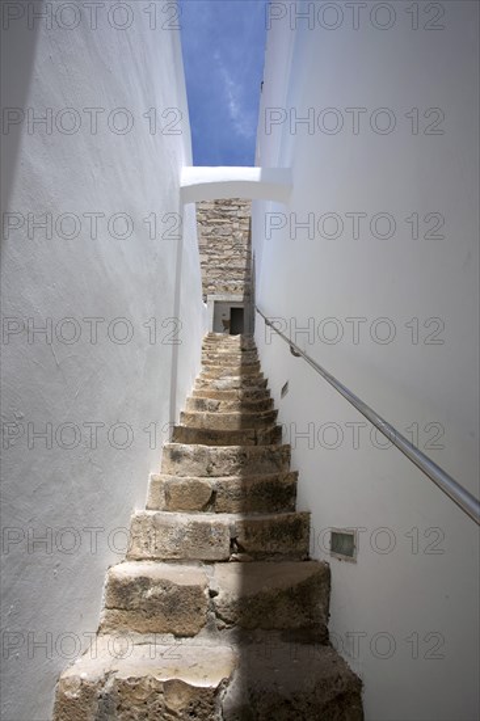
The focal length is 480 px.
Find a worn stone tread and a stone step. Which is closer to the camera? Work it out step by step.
Worn stone tread: pixel (223, 493), depth ≈ 311.5 cm
Stone step: pixel (218, 536), depth ≈ 278.3 cm
Compare the depths: 278.3 < 311.5
Closer: stone step
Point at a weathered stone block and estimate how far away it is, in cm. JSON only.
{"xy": [155, 598], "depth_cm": 241.6}
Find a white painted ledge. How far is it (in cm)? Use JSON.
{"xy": [235, 184], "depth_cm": 440.4}
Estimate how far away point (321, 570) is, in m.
2.479
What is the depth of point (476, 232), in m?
1.557
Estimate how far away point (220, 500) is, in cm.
310.1
